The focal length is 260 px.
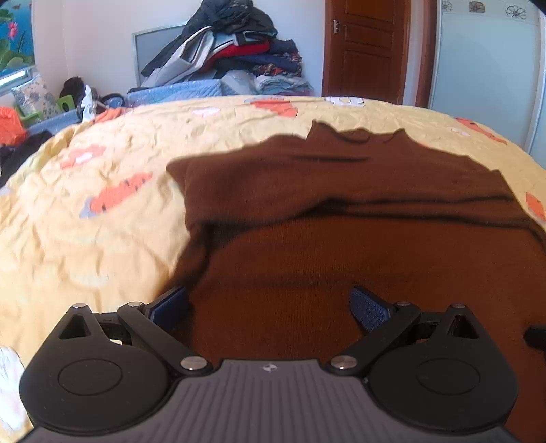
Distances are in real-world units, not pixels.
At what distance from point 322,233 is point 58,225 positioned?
0.265 m

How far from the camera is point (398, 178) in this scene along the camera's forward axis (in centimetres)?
24.3

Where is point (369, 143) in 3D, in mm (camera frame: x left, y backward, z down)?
(-145, -328, -123)

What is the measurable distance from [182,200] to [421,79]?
5.147ft

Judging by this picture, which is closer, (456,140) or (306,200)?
(306,200)

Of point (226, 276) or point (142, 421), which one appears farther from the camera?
point (226, 276)

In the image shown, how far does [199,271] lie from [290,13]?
7.825 ft

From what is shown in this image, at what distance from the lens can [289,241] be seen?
18.4cm

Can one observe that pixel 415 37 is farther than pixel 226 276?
Yes

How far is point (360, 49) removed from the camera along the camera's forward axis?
178.5 cm

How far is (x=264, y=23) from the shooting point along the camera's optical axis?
4.541ft

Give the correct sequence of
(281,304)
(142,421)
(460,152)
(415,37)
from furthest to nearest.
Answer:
(415,37)
(460,152)
(281,304)
(142,421)

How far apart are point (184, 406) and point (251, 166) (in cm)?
22.0

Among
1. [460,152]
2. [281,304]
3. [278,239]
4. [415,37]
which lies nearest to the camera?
[281,304]

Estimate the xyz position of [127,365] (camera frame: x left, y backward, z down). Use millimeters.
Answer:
(38, -54, 36)

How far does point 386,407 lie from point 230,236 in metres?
0.156

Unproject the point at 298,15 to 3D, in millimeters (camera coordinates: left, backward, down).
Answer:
(-267, -1607, -1855)

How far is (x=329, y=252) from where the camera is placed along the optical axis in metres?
0.176

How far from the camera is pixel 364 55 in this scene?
1.819 meters

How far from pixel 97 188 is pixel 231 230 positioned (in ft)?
0.640

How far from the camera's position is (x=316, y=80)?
6.493ft

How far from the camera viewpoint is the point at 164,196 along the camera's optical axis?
9.23 inches

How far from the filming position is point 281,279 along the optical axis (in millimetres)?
160
